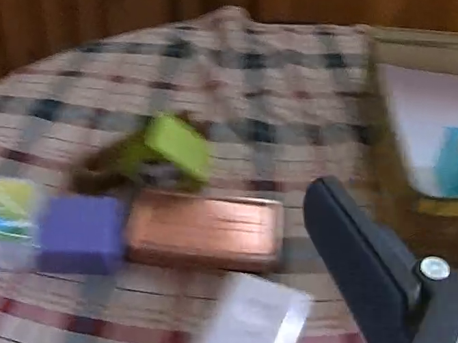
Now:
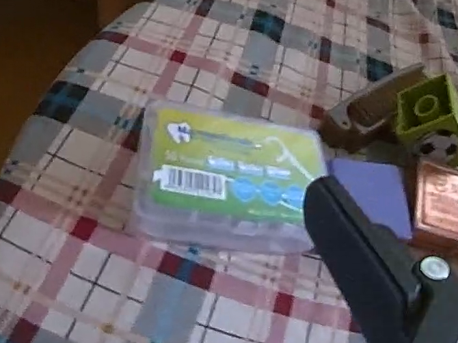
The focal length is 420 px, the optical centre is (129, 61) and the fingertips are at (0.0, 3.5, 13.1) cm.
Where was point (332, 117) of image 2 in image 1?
[70, 169]
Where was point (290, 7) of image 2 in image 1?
[71, 90]
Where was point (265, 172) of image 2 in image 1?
out of view
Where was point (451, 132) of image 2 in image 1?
[159, 160]
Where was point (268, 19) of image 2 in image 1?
[49, 104]
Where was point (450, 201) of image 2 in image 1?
[180, 221]
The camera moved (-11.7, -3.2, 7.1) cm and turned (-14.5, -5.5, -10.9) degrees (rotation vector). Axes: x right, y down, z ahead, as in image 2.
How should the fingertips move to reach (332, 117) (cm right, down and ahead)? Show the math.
Match in image 1: (70, 169)
Lens distortion: too large to triangulate
Depth ≈ 18.7 cm
Right of the camera ≈ 9.9 cm
Down from the camera ≈ 2.8 cm
Offset = (right, down, depth) − fingertips = (9.9, 2.8, 18.7) − (0.0, 3.5, 13.1) = (9.9, -0.7, 5.6) cm
If I closed now, would that point be between the fingertips? no
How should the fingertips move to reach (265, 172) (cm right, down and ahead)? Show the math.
Match in image 1: out of view, so can't triangulate
Depth ≈ 14.5 cm
Right of the camera ≈ 5.0 cm
Down from the camera ≈ 4.1 cm
Offset = (right, down, depth) − fingertips = (5.0, 4.1, 14.5) − (0.0, 3.5, 13.1) = (5.0, 0.6, 1.4) cm
If I closed now, would that point be between the fingertips? no
